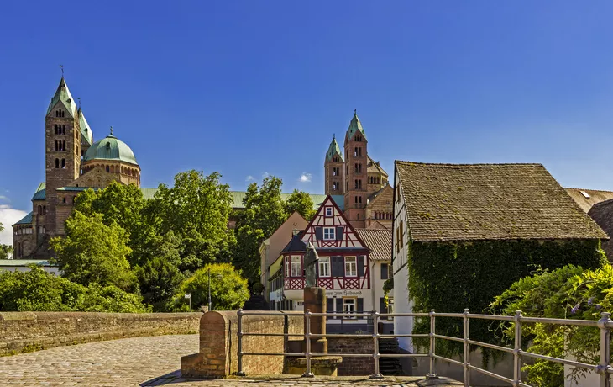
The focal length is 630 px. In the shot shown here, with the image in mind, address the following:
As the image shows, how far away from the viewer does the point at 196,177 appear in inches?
2746

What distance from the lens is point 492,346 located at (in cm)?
694

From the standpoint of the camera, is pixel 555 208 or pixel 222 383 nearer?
pixel 222 383

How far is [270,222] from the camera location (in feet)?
229

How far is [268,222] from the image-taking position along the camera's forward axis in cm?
6994

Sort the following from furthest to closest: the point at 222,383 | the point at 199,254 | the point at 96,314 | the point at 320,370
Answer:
the point at 199,254 → the point at 96,314 → the point at 320,370 → the point at 222,383

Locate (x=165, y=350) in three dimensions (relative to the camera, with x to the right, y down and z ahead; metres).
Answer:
(-3.62, 4.01, 16.12)

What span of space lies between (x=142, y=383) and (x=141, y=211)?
62662 mm

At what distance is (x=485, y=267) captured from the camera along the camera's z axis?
22516mm

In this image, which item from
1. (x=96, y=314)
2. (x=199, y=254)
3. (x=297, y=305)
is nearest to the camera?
(x=96, y=314)

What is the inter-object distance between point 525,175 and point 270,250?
3098cm

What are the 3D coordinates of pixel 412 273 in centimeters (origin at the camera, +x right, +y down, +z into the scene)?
(390, 295, 2316)

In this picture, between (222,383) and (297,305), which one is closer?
(222,383)

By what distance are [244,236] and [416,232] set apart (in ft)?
147

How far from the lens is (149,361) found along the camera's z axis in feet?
42.8

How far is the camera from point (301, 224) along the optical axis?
53.1m

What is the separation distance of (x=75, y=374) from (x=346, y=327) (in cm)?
2562

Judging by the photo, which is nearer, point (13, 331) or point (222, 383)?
point (222, 383)

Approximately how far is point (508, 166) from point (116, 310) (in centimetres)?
1995

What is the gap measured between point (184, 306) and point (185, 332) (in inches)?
571

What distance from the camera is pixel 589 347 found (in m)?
8.38

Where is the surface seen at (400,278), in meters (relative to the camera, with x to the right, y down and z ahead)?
(4.10, 3.73, 27.59)

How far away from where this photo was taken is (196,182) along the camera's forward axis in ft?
227
